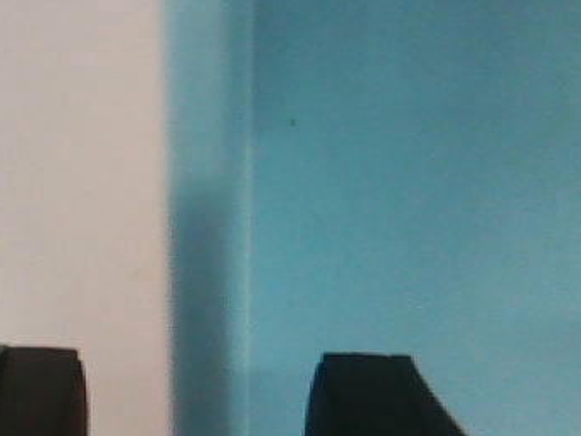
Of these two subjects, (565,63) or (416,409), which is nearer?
(416,409)

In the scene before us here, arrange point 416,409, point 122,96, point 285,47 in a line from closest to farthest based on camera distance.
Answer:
point 416,409, point 285,47, point 122,96

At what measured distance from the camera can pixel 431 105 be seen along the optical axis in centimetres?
16.7

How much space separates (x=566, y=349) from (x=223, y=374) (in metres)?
0.077

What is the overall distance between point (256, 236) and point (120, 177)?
0.147 ft

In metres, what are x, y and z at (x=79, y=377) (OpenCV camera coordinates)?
(-0.027, 0.021, 0.105)

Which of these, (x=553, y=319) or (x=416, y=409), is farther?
(x=553, y=319)

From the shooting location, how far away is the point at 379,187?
0.564 feet

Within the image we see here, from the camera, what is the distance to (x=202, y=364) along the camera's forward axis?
0.207m

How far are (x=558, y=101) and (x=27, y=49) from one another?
0.366 ft

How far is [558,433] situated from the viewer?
0.185 m

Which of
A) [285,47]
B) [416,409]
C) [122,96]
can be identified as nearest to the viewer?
[416,409]

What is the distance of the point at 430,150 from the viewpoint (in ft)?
0.557

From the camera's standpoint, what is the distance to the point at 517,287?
0.183 metres

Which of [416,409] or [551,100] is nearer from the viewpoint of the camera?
[416,409]

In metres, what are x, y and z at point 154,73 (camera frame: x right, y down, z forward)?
(-0.031, -0.033, 0.190)

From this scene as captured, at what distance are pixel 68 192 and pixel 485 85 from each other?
0.319 ft

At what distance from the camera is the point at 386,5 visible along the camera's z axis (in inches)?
6.30

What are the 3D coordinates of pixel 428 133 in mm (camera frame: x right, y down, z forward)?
(27, -17, 169)

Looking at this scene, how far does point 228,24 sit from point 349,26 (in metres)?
0.029

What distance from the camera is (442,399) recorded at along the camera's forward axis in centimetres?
18.1

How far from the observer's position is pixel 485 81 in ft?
0.547

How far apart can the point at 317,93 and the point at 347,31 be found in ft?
0.042
